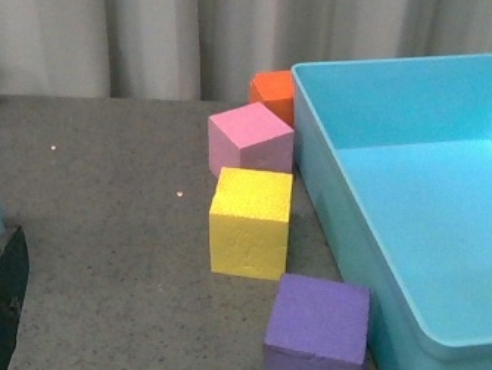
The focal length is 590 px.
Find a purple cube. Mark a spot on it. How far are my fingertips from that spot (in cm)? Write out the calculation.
Where the fingertips would meet: at (254, 242), depth ≈ 10.0 cm
Purple cube: at (317, 345), depth ≈ 34.0 cm
Forward = object depth - fingertip depth = 34.0 - 10.0 = 24.0 cm
Right of the fingertips ≈ 5.6 cm
Down from the fingertips ≈ 11.5 cm
Straight-line distance = √(forward² + right² + down²) = √(24.0² + 5.6² + 11.5²) = 27.2 cm
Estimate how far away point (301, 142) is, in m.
0.549
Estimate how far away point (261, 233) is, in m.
0.438
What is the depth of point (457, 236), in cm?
50.3
